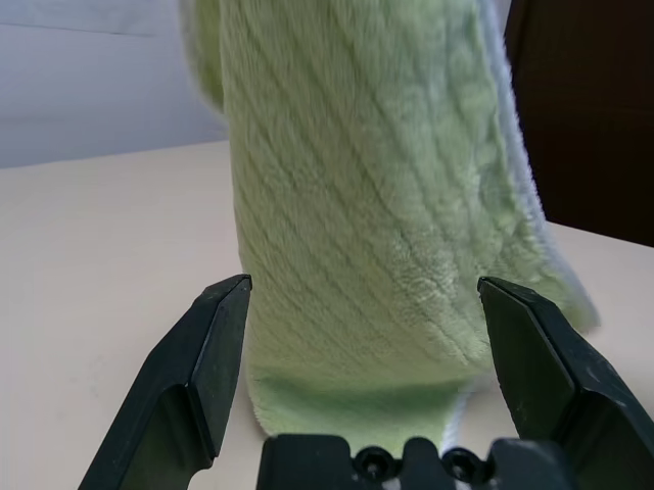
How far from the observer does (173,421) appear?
0.073m

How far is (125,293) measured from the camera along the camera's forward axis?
1.179 ft

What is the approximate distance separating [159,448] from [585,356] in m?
0.080

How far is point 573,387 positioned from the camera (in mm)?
72

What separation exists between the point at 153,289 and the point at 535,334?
1.141 ft

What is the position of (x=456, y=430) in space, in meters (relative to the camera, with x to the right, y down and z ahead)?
(0.080, 0.111, 0.246)

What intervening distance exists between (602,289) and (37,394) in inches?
20.72

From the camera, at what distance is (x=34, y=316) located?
0.320 metres

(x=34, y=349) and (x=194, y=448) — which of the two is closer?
(x=194, y=448)

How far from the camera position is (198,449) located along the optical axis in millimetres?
81

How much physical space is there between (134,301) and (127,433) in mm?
318

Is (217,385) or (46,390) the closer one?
(217,385)

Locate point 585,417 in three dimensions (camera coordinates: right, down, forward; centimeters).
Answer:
(4.7, 3.0, 7.2)

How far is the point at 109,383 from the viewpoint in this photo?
0.879 feet

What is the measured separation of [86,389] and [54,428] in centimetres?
3.0

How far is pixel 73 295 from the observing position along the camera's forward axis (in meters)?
0.350

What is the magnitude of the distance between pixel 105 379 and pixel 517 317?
272mm

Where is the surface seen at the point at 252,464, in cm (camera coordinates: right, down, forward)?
(-4.1, 12.1, 22.4)

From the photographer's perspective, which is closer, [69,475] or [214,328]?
[214,328]

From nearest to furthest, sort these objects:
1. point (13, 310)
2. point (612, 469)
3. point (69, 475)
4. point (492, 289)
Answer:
1. point (612, 469)
2. point (492, 289)
3. point (69, 475)
4. point (13, 310)

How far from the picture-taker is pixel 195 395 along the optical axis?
7.4cm

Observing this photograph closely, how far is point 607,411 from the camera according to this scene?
6.8 cm

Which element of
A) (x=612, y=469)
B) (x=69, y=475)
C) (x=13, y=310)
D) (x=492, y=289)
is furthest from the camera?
(x=13, y=310)
